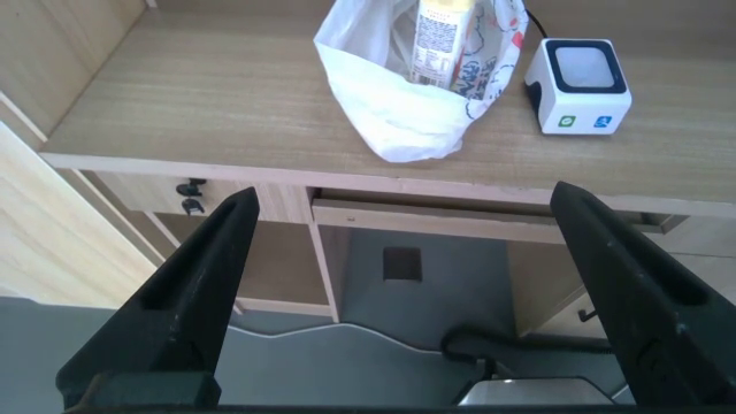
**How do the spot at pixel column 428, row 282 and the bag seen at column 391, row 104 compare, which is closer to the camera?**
The bag seen at column 391, row 104.

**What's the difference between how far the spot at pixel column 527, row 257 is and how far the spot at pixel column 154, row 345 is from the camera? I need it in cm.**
Approximately 95.6cm.

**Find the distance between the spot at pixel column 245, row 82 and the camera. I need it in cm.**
Approximately 52.6cm.

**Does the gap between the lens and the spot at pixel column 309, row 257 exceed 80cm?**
Yes.

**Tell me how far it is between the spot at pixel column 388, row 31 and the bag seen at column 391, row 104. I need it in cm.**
Approximately 18.8cm.

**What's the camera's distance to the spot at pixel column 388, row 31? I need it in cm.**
Approximately 53.8cm.

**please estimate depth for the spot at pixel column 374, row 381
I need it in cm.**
Approximately 99.9cm.

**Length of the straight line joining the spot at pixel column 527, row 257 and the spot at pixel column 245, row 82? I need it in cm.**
Approximately 84.1cm.

